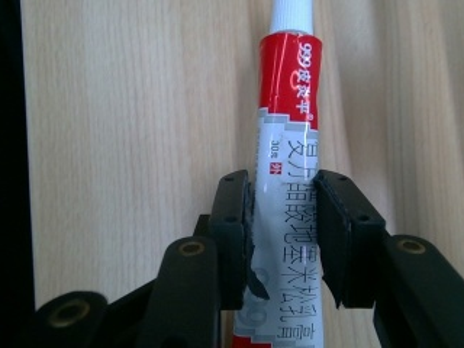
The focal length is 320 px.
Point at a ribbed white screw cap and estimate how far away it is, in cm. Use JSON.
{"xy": [293, 13], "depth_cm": 11.0}
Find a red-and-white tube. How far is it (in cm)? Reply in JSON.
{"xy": [277, 322], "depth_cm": 8.9}
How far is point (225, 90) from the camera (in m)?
0.115
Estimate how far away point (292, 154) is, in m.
0.092
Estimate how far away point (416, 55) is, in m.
0.120
